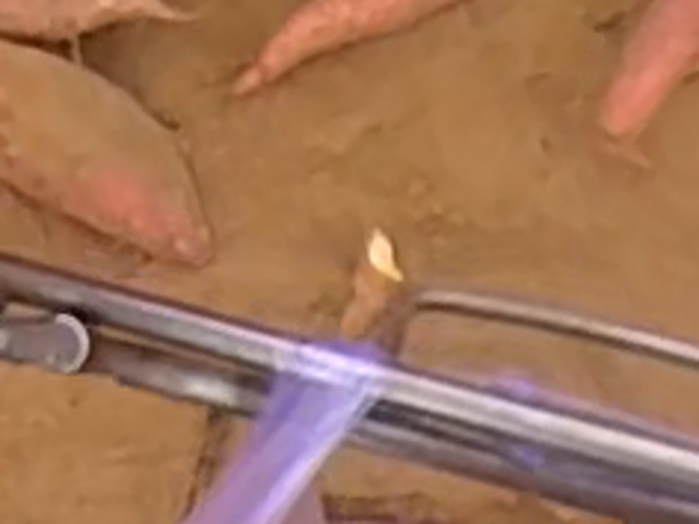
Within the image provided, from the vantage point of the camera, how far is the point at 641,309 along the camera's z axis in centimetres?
99.3

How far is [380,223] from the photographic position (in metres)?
0.968

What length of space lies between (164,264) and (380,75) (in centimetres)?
16.2

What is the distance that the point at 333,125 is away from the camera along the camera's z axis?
38.65 inches

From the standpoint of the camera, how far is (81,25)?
0.964 meters

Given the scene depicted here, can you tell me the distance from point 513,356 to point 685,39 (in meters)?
0.196

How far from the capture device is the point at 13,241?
39.59 inches

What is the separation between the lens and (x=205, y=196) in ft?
3.227

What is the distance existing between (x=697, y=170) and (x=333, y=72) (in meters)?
0.215

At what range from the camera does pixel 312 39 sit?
3.132 ft

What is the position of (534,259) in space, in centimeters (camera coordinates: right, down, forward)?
(10.2, -0.1, 97.0)

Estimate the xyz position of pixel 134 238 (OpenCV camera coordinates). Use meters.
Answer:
(-0.120, -0.013, 0.960)

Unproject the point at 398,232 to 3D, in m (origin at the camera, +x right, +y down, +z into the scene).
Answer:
(0.027, -0.016, 0.968)

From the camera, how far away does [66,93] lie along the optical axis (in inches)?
36.81

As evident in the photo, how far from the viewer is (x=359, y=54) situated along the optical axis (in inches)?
38.87
